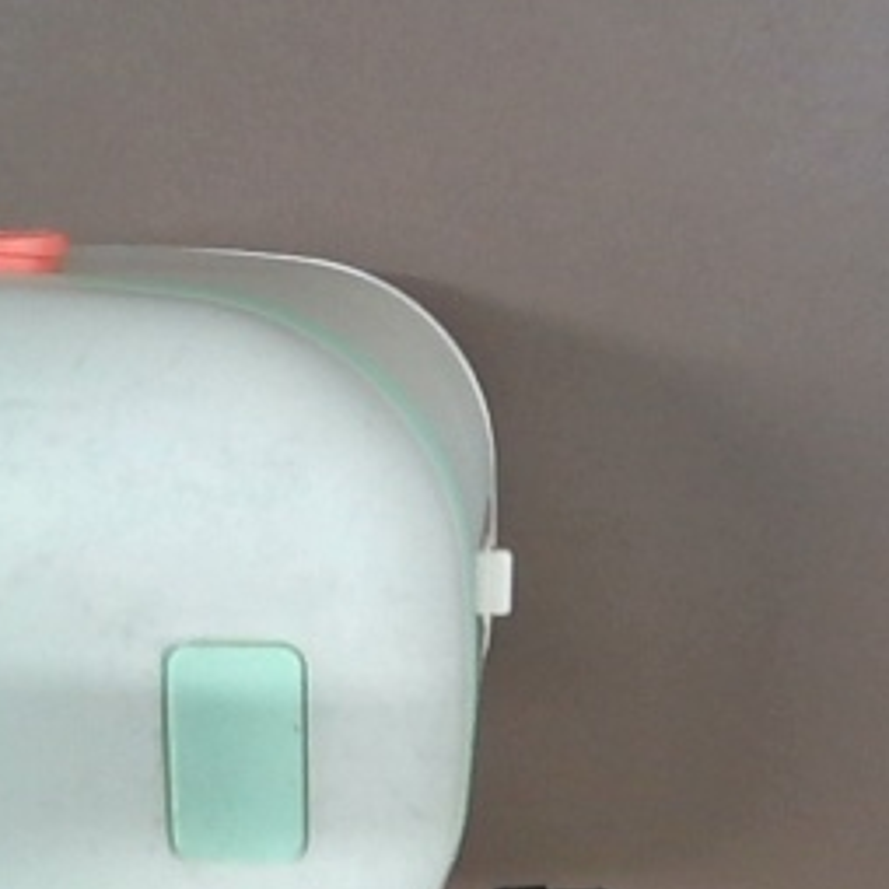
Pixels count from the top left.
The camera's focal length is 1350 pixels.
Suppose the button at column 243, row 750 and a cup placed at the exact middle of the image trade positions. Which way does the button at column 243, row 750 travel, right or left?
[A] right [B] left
A
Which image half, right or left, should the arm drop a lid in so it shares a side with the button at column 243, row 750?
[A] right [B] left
B
